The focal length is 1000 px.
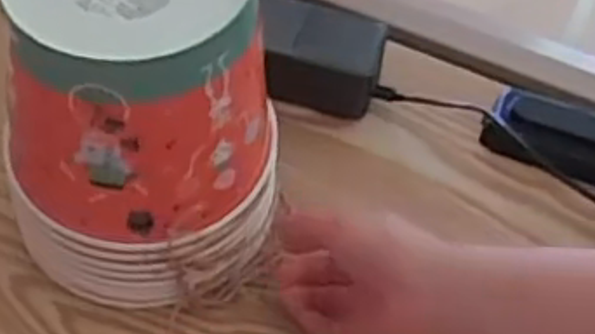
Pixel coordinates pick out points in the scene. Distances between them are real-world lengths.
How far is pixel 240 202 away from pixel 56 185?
0.348ft

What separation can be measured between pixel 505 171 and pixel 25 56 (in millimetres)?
346

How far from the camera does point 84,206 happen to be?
533 millimetres

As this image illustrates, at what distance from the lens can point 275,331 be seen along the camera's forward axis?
0.597m

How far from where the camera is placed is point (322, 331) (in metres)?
0.591

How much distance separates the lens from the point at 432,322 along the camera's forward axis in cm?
51.2

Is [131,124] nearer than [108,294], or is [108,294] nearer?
[131,124]

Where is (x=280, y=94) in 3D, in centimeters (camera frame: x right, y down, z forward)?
(-1.2, -5.1, 70.7)

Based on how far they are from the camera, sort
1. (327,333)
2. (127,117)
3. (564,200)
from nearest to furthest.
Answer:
(127,117), (327,333), (564,200)

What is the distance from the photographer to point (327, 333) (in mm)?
592

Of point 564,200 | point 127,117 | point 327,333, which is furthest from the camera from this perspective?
point 564,200

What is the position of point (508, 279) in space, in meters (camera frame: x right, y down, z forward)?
(0.102, 0.054, 0.498)

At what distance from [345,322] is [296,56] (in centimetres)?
18.9

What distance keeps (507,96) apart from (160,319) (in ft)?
0.934

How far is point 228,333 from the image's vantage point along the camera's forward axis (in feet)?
1.954

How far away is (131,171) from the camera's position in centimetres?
50.6

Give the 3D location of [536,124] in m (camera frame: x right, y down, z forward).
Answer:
(0.160, -0.029, 0.685)

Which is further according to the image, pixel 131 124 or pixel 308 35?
pixel 308 35

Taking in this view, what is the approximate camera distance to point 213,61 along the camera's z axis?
48.0 cm

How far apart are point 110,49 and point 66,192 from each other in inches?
3.97

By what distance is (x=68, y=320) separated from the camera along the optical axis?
58.6cm

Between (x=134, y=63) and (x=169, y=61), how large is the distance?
0.017 metres

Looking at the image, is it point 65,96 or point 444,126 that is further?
point 444,126
